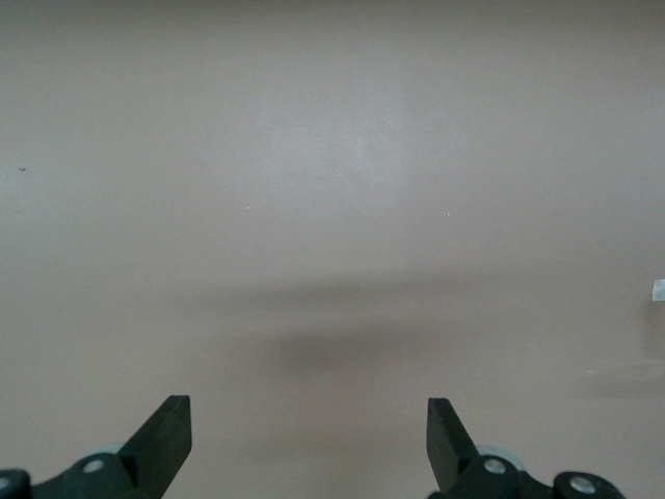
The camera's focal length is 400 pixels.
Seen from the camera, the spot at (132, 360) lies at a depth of 58 cm.
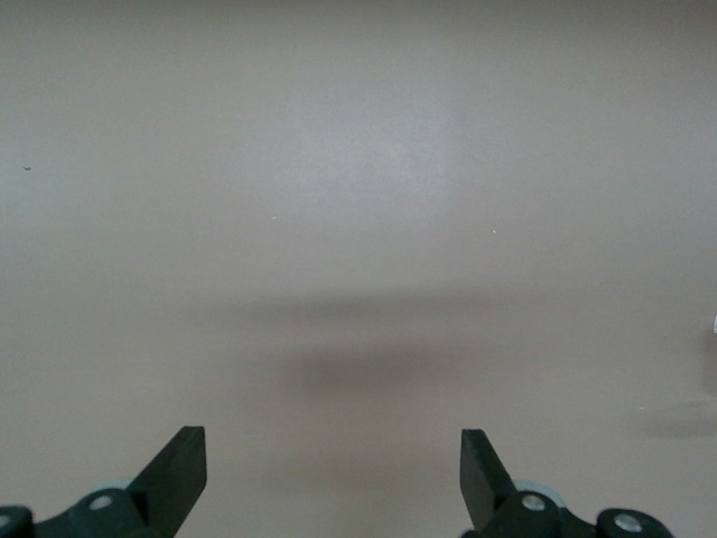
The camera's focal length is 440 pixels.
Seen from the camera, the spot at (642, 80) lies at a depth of 51 cm.
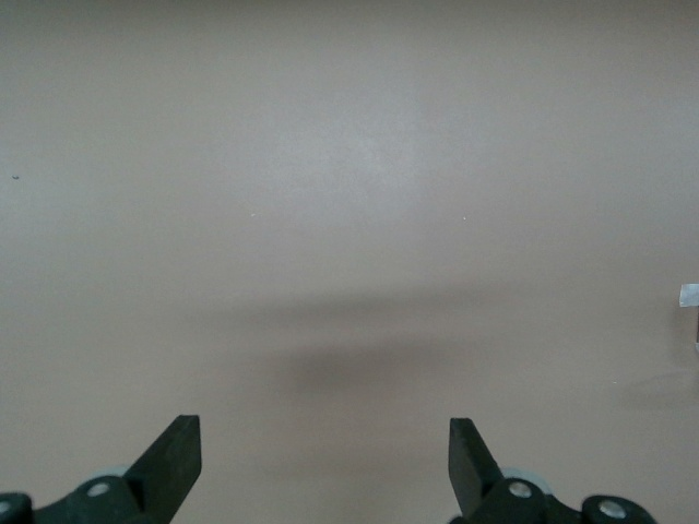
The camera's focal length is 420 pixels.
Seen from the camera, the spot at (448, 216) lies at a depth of 55 cm.
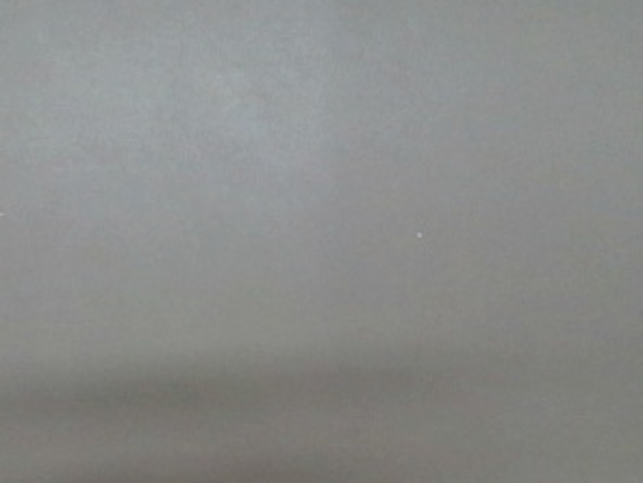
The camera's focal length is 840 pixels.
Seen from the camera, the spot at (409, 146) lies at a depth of 57 cm.
